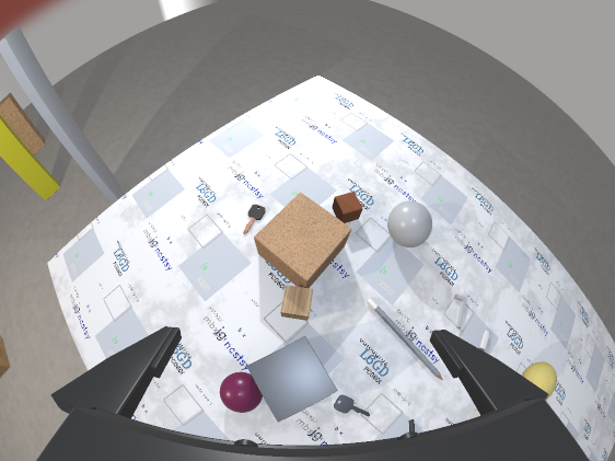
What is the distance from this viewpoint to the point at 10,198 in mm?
1278

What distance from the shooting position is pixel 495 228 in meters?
0.356

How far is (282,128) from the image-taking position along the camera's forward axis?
421mm

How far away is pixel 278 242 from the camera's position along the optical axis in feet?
0.901

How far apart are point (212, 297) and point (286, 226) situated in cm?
11.8

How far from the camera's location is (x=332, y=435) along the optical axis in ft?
0.748

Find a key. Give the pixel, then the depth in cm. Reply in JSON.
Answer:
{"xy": [347, 405], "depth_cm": 24.2}

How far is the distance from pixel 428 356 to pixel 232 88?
83.77 inches

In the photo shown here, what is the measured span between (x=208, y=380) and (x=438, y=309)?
27.8cm

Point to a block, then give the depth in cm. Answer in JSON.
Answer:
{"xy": [297, 302], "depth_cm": 26.6}

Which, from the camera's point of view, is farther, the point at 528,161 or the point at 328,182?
the point at 528,161

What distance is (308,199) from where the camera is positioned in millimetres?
300

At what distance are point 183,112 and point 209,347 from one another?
1916mm

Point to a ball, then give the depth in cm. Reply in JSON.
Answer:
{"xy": [240, 392], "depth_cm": 20.9}

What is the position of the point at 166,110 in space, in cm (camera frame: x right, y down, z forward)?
(-105.1, -92.2, 171.2)

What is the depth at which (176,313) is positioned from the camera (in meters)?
0.277

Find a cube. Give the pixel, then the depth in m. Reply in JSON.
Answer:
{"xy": [291, 379], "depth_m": 0.206}

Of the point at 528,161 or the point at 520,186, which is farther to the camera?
the point at 528,161

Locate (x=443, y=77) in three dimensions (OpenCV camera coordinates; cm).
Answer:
(139.4, -148.7, 215.5)

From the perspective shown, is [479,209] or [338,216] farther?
[479,209]

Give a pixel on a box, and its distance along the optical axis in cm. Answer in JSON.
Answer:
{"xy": [302, 240], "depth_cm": 27.7}

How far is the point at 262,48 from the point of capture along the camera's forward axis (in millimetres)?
2190

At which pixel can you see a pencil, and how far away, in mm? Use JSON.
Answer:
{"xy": [404, 337], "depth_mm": 275}
